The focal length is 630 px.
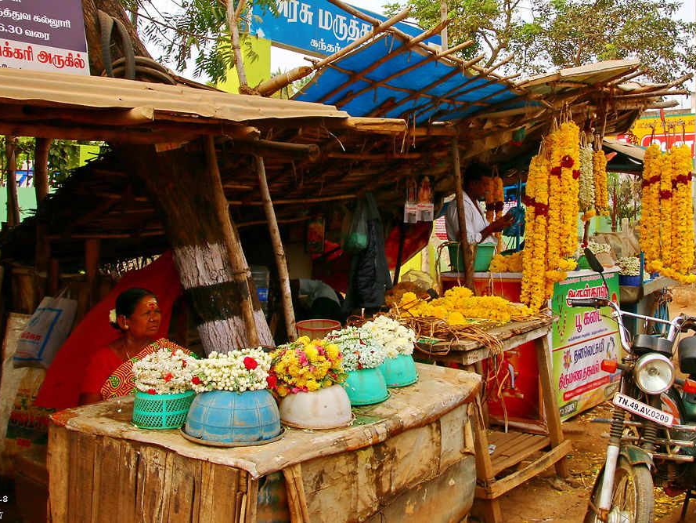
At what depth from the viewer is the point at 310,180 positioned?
5800 millimetres

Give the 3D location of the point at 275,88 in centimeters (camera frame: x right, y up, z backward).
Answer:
(-47, 112, -407)

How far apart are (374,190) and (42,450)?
12.7 feet

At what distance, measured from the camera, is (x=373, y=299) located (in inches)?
231

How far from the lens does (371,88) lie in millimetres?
4500

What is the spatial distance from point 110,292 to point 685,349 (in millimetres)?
3902

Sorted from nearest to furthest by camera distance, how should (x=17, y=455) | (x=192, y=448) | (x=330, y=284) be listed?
1. (x=192, y=448)
2. (x=17, y=455)
3. (x=330, y=284)

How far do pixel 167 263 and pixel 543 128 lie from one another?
402 cm

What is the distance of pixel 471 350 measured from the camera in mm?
4167

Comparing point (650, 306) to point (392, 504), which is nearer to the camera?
point (392, 504)

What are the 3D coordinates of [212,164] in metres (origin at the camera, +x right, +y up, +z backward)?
(-0.80, 0.58, -3.72)

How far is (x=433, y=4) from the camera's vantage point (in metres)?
13.6

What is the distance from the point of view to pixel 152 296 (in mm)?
3682

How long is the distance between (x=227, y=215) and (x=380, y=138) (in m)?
1.95

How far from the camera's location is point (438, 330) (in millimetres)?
4347

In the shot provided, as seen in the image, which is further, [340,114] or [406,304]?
[406,304]

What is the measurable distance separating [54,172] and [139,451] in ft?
26.4

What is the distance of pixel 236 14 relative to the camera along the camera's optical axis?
4495 mm

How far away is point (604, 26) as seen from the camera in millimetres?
13382

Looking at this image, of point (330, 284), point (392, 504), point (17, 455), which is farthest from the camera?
point (330, 284)

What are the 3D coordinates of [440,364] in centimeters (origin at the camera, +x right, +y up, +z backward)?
(73, -81, -500)

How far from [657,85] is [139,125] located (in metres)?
4.93

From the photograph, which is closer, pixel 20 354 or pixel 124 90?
pixel 124 90
